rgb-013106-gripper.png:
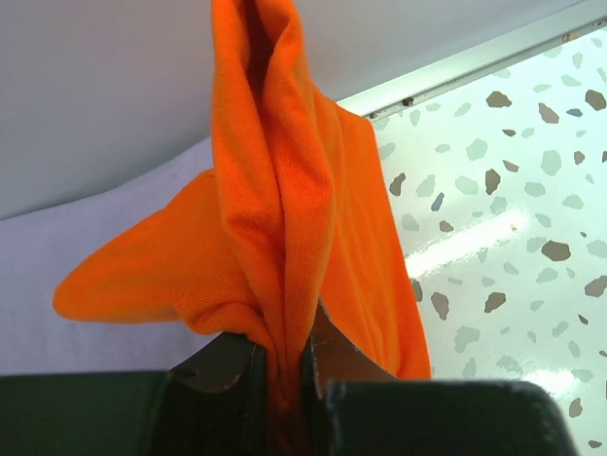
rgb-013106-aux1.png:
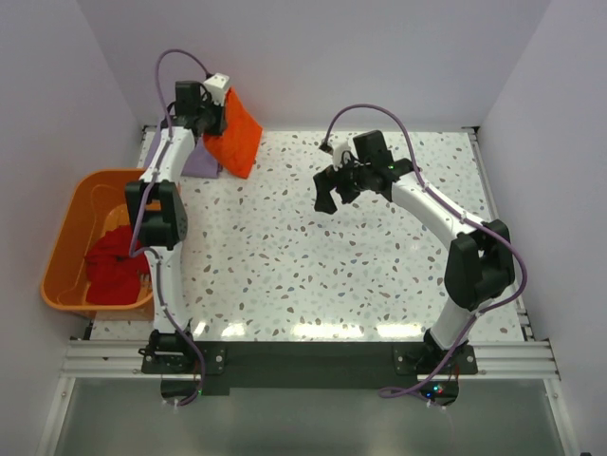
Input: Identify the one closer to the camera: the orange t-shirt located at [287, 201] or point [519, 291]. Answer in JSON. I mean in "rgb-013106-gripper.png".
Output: {"result": "orange t-shirt located at [287, 201]"}
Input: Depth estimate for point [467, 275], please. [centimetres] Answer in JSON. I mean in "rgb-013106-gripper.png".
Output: {"result_cm": 28.0}
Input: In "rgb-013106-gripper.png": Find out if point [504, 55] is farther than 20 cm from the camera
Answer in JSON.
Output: {"result": true}
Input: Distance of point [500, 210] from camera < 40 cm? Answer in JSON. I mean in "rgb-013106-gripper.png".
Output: {"result": true}
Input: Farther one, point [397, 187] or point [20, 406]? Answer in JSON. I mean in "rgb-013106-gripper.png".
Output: {"result": "point [397, 187]"}
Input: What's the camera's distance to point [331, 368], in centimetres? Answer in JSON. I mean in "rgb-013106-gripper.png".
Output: {"result_cm": 7.6}
